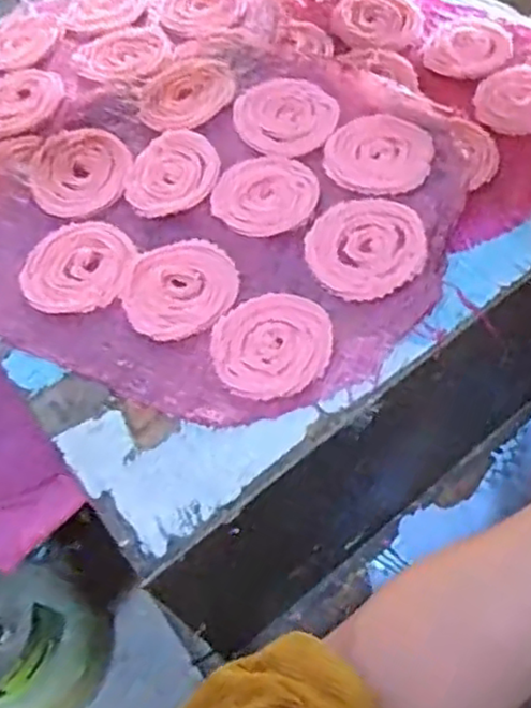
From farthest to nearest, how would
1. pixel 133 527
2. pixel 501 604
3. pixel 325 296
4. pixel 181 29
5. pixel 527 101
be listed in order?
pixel 181 29 > pixel 527 101 > pixel 325 296 > pixel 133 527 > pixel 501 604

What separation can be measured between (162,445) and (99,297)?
0.135 m

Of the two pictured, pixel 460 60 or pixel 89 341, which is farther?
pixel 460 60

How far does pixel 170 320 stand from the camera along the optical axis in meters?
0.530

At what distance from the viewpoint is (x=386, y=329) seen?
497 millimetres

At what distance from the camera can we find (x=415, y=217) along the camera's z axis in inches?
20.89

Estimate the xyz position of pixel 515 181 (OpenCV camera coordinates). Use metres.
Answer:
(0.193, -0.133, 0.548)

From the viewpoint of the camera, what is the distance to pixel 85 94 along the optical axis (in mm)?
677

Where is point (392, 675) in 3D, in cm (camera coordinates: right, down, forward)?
(5.8, 14.4, 33.3)

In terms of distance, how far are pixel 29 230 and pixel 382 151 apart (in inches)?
11.16

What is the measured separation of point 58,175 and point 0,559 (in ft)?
1.150

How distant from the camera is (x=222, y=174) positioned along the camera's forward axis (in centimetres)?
58.6

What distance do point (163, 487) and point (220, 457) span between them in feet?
0.126

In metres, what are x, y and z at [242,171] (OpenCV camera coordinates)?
(-0.017, -0.144, 0.582)

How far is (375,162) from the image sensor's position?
567 mm

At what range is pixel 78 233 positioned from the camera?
0.589m

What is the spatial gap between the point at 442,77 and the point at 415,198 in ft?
0.495

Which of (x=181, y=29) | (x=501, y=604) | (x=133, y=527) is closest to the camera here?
(x=501, y=604)

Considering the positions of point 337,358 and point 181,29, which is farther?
point 181,29

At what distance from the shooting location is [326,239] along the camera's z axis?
537 mm

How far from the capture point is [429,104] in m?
0.579

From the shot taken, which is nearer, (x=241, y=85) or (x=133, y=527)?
(x=133, y=527)
